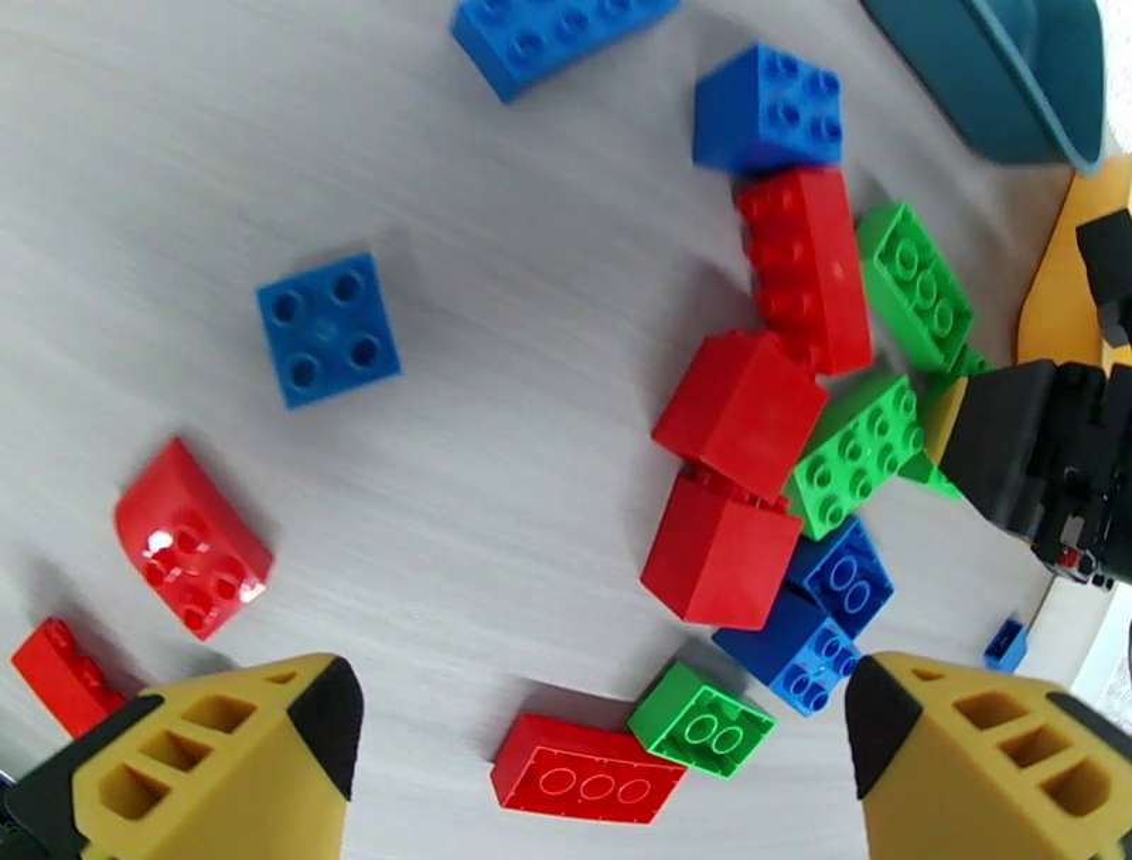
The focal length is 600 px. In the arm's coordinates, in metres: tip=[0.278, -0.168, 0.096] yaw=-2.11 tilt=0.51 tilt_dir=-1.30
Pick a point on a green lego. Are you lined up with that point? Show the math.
Green lego: pixel (701, 723)
Where the gripper would land: (476, 552)
Error right in the image: about 0.073 m
Error up in the image: about -0.072 m
Image right, in the arm's axes = (cos(yaw), sin(yaw)) = (cos(-2.11), sin(-2.11)) = (-0.513, -0.858)
Image up, in the arm's axes = (-sin(yaw), cos(yaw)) = (0.858, -0.513)
Move = error right * image right + error up * image up = 0.073 * (-0.513, -0.858) + (-0.072) * (0.858, -0.513) = (-0.099, -0.026) m
Target = tip + move = (0.278, -0.168) + (-0.099, -0.026) = (0.179, -0.194) m
Length of the move = sqrt((-0.099)^2 + (-0.026)^2) = 0.102 m
Lined up (within 0.02 m)? 0.102 >= 0.02, so no
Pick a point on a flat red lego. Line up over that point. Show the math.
Flat red lego: pixel (587, 773)
Where the gripper would land: (476, 552)
Error right in the image: about 0.028 m
Error up in the image: about -0.080 m
Image right, in the arm's axes = (cos(yaw), sin(yaw)) = (cos(-2.11), sin(-2.11)) = (-0.513, -0.858)
Image up, in the arm's axes = (-sin(yaw), cos(yaw)) = (0.858, -0.513)
Move = error right * image right + error up * image up = 0.028 * (-0.513, -0.858) + (-0.080) * (0.858, -0.513) = (-0.083, 0.017) m
Target = tip + move = (0.278, -0.168) + (-0.083, 0.017) = (0.195, -0.151) m
Length of the move = sqrt((-0.083)^2 + 0.017^2) = 0.085 m
Lined up already (within 0.02 m)? 0.085 >= 0.02, so no
